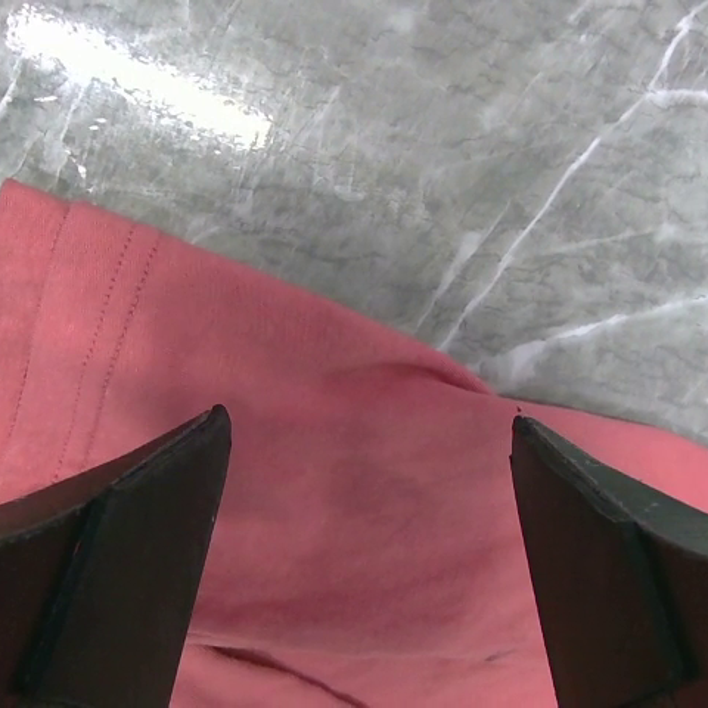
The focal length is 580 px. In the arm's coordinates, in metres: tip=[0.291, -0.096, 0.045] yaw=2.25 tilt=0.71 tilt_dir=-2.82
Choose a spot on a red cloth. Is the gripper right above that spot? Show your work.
Red cloth: pixel (366, 581)
Spot straight below the gripper: (346, 396)
Error right in the image ≈ 0.006 m
Error up in the image ≈ -0.065 m
Image right, in the arm's axes = (cos(yaw), sin(yaw)) = (cos(2.25), sin(2.25)) = (-0.628, 0.778)
Image up, in the arm's axes = (-sin(yaw), cos(yaw)) = (-0.778, -0.628)
Move = error right × image right + error up × image up = 0.006 × (-0.628, 0.778) + (-0.065) × (-0.778, -0.628) = (0.047, 0.045) m
Target = tip + move = (0.291, -0.096) + (0.047, 0.045) = (0.338, -0.051) m
Distance to move = √(0.047² + 0.045²) = 0.065 m
Lined up (within 0.02 m)? 0.065 ≥ 0.02, so no
